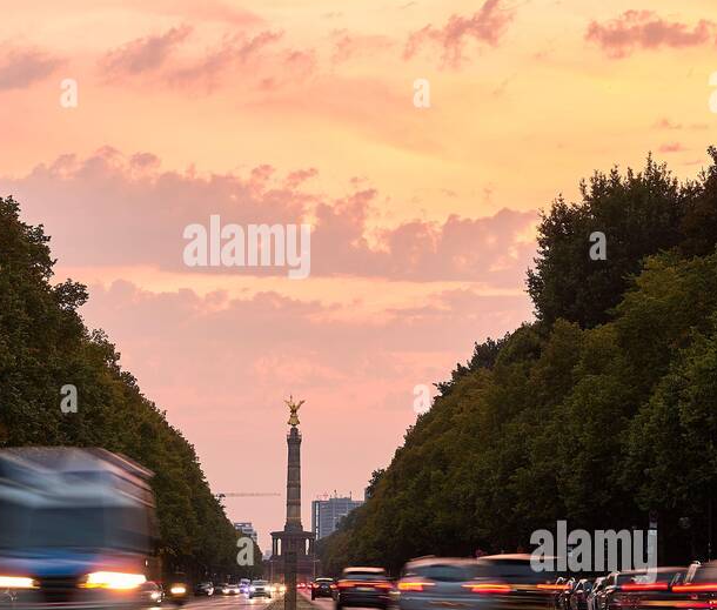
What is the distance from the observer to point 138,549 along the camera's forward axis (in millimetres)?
37041

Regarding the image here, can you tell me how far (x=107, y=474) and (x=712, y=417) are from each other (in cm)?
2816

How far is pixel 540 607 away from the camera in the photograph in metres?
49.3

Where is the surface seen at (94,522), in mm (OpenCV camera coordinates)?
(-4388, 3619, 35228)

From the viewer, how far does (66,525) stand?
34986mm

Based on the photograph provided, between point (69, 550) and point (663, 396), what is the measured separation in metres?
39.4

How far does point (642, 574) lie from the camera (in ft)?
199

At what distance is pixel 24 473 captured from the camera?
117 feet

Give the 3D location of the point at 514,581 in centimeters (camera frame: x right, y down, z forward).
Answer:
(362, 644, 4986)

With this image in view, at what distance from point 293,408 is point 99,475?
41.3 meters

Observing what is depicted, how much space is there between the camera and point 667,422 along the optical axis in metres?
70.8

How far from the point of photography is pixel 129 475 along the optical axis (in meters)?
38.5

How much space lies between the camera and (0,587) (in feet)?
116

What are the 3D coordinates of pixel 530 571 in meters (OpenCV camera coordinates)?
(4.32, 6.70, 53.75)

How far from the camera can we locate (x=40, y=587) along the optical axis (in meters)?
35.2
